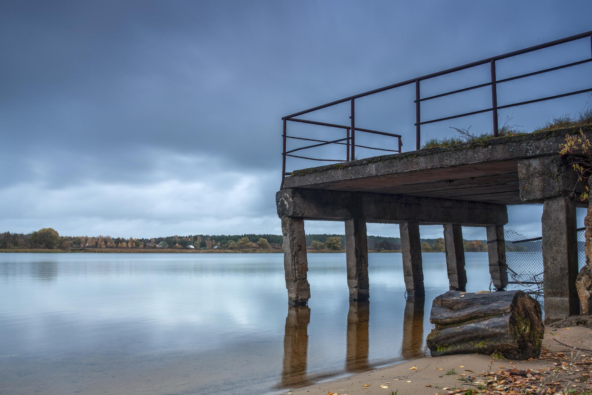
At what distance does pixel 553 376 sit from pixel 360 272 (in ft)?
30.2

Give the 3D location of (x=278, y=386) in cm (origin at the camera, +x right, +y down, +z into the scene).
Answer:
(-23, 257, 598)

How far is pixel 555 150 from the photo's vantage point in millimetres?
7449

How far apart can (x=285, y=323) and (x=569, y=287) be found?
21.5 feet

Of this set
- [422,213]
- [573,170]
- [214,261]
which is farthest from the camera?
[214,261]

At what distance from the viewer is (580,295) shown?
7121mm

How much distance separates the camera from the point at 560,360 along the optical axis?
529 centimetres

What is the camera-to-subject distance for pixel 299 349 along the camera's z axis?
8.39m

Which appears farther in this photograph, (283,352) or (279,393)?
(283,352)

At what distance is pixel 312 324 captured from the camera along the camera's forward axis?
1098cm

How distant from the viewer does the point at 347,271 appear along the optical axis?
43.9 ft

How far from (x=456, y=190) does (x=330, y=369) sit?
25.8 ft

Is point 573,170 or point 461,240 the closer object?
point 573,170

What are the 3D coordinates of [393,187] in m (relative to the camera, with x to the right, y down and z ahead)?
(2.69, -0.29, 12.11)

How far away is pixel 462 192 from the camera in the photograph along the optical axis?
13.3m

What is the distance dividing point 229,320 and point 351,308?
3689mm

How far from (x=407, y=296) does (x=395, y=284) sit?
7501 mm

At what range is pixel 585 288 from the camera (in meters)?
6.93

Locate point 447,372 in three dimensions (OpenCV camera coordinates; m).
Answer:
(1.76, 2.04, 5.10)

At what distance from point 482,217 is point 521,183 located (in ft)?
30.3

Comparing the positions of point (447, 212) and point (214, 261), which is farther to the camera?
point (214, 261)

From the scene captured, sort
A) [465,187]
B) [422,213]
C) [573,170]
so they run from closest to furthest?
[573,170] → [465,187] → [422,213]

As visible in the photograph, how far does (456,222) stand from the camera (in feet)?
51.0
